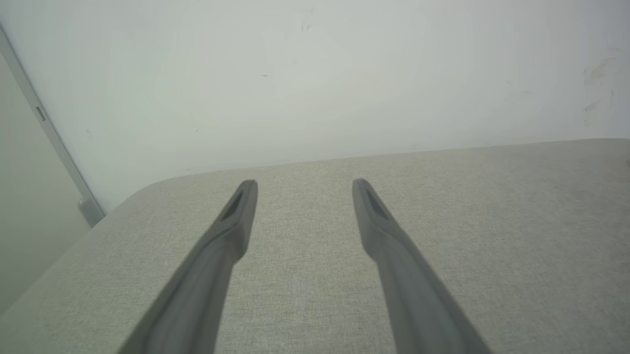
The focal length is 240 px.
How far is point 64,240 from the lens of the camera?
65.3 centimetres

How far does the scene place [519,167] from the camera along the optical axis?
1.254 feet

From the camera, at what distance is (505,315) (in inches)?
7.61

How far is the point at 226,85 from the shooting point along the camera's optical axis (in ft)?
1.93

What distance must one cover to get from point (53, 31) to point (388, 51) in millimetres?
797

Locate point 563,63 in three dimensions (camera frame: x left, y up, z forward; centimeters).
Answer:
(-61.8, 26.2, 56.0)

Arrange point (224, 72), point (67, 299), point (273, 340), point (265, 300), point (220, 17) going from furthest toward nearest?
point (224, 72), point (220, 17), point (67, 299), point (265, 300), point (273, 340)

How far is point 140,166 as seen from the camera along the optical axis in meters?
0.70

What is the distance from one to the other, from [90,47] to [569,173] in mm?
999

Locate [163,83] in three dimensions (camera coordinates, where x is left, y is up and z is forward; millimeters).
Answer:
(376, 212, 585)

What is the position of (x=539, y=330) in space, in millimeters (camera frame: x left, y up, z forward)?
(-181, -131, 180)

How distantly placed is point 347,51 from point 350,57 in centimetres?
1.5

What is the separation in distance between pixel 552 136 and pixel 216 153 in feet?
3.10

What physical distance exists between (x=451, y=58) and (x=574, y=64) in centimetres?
32.7

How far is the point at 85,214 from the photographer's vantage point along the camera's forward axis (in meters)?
0.72

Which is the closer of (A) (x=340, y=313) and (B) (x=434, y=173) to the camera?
(A) (x=340, y=313)

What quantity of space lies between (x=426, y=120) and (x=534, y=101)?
28.6 cm

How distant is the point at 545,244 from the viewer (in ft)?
0.80

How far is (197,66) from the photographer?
0.57 m

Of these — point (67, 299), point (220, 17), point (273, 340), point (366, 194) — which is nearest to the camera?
point (366, 194)

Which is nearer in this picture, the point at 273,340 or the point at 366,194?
the point at 366,194

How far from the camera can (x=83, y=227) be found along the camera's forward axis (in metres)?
0.71

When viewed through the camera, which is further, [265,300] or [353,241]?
[353,241]
